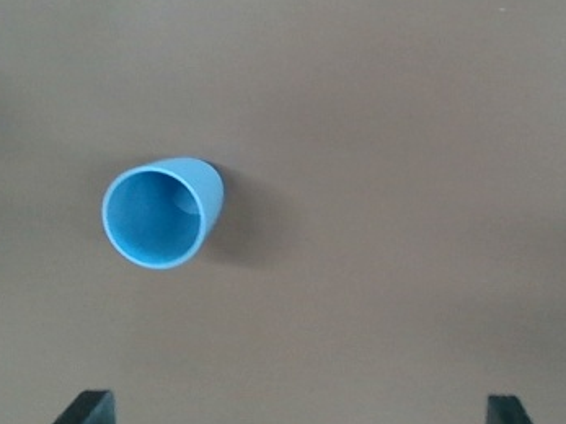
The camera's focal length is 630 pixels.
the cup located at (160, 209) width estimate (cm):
9
